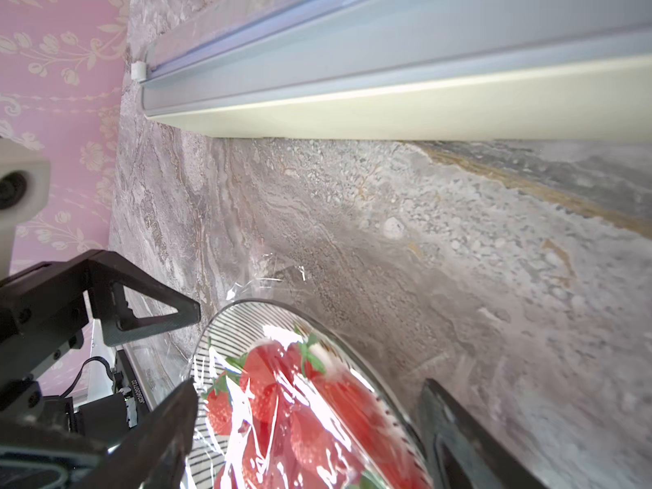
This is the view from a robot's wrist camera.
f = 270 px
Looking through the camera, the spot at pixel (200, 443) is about 188 millimeters away.
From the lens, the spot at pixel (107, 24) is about 437 millimeters away.
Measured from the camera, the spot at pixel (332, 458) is 118 millimeters away.
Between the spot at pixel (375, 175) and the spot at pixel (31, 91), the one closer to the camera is the spot at pixel (375, 175).
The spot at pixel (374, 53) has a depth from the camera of 80 millimeters.
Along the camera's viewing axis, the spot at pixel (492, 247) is 117 millimeters out.
